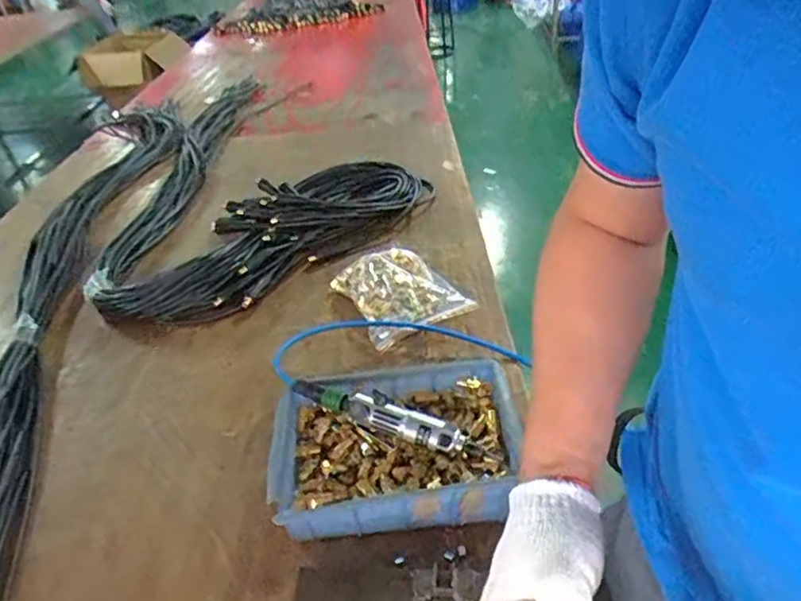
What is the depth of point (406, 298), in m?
1.028
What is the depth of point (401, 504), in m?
0.710
